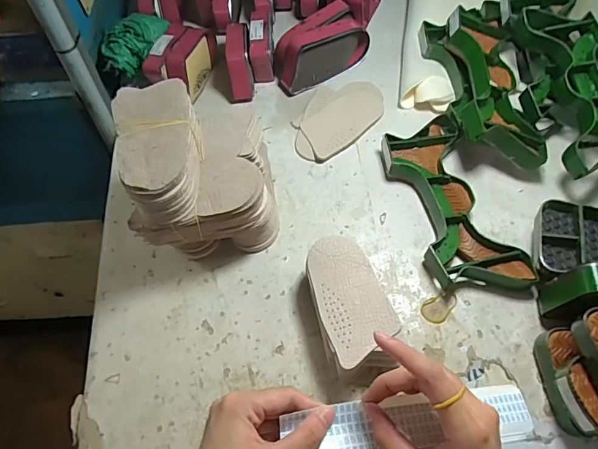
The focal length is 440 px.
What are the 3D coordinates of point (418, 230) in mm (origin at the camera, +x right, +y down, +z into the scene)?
(161, 8, 593)

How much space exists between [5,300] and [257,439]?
1.179m

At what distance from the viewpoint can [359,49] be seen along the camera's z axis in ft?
2.406

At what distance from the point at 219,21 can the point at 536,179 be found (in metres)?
0.573

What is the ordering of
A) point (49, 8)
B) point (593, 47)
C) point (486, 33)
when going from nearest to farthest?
point (49, 8) < point (593, 47) < point (486, 33)

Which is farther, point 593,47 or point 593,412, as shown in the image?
point 593,47

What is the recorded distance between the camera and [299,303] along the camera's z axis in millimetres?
547

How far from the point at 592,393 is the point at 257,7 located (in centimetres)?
72.4

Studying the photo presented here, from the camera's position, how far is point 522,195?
605 millimetres

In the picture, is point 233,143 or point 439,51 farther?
point 439,51

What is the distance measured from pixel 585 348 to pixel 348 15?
0.569 m

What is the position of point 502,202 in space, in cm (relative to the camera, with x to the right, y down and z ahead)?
(28.1, -3.1, 60.2)

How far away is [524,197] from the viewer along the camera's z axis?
0.602 m

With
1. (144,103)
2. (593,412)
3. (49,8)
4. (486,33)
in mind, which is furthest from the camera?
(486,33)

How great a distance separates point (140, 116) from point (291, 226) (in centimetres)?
23.5

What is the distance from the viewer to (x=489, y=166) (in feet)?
2.088

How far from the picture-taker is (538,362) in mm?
494

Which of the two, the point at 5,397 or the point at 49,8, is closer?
the point at 49,8

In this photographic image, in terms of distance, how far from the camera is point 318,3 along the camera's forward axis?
0.758 meters

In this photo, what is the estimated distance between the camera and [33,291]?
1.177m

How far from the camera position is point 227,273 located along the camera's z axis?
574 millimetres

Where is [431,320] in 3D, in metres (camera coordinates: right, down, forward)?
(0.159, 0.115, 0.527)

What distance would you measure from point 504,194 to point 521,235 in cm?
6.8
